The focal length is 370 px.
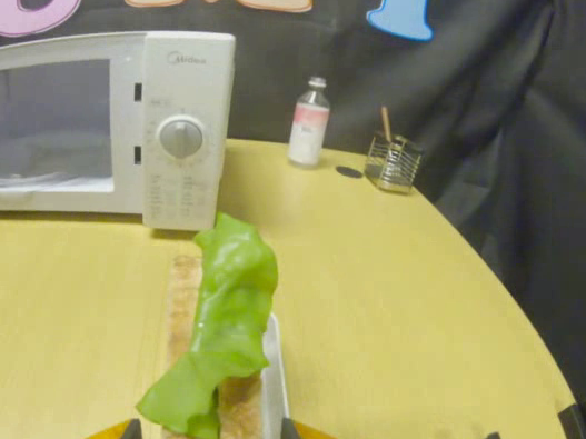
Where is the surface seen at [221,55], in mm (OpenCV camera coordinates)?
(-57, -180, 303)

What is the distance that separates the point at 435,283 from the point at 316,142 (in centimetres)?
36.3

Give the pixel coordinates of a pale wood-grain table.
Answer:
(15,316)

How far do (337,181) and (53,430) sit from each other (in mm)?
599

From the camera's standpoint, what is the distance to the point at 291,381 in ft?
0.849

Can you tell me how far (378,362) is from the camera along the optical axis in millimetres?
297

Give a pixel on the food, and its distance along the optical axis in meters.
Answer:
(219, 339), 0.114 meters

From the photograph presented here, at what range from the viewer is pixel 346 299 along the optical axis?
0.367 meters

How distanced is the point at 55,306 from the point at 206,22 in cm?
63.8

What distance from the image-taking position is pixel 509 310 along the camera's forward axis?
422mm

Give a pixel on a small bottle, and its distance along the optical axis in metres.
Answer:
(309,123), 0.633 metres

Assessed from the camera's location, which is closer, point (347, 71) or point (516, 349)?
point (516, 349)

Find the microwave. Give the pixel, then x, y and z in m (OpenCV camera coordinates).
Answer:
(80, 135), at (-0.237, -0.124, 0.355)

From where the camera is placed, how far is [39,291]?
10.80 inches

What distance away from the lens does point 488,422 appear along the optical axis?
25.2cm

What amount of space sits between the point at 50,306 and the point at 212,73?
11.53 inches

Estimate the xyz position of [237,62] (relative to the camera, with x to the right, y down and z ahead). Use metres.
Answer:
(-0.093, -0.368, 0.665)

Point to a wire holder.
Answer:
[394,162]

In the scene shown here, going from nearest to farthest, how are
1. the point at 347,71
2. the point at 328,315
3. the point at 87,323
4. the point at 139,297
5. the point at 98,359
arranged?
the point at 98,359, the point at 87,323, the point at 139,297, the point at 328,315, the point at 347,71

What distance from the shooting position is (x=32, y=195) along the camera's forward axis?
1.186 ft

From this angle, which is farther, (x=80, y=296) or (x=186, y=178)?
(x=186, y=178)

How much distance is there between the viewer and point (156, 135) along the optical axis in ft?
1.081

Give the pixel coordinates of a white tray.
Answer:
[270,393]
